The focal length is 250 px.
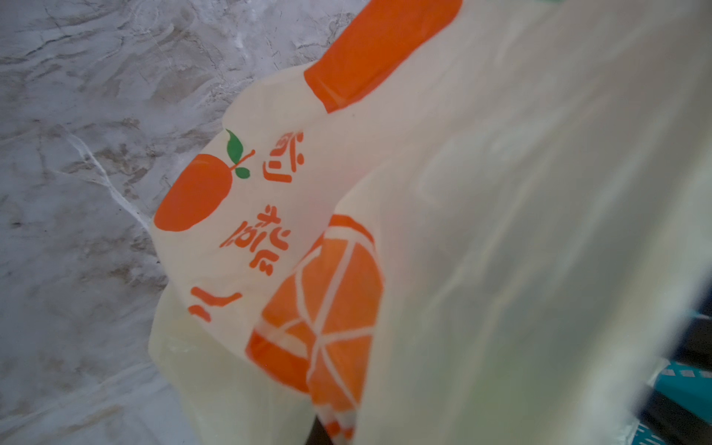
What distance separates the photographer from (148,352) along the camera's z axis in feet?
0.560

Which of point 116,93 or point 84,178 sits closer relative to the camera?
point 84,178

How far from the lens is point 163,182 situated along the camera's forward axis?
0.212 meters

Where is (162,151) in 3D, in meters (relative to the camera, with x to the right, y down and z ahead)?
(-0.167, -0.067, 0.220)

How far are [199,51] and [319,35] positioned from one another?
150mm

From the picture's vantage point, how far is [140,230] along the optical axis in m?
0.196

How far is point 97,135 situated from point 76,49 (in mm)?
86

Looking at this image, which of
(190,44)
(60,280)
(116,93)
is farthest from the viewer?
(190,44)

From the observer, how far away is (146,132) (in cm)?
22.0

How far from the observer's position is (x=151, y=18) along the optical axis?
0.839 feet

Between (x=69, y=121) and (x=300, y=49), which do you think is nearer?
(x=69, y=121)

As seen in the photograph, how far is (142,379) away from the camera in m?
0.170

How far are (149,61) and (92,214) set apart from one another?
0.493 feet

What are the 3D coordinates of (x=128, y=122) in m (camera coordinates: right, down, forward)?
(-0.195, -0.089, 0.217)

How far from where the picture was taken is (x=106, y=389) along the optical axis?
163mm

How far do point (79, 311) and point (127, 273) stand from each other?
0.033 meters

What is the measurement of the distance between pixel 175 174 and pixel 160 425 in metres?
0.178

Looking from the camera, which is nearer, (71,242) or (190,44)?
(71,242)

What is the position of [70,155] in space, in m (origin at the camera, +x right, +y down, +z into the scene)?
(-0.221, -0.057, 0.196)

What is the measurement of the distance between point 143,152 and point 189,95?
0.071m

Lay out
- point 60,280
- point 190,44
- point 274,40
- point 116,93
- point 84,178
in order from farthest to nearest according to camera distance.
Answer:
point 274,40
point 190,44
point 116,93
point 84,178
point 60,280

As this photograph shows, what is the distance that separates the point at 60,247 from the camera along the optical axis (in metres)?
0.177

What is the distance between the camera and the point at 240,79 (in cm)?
26.9
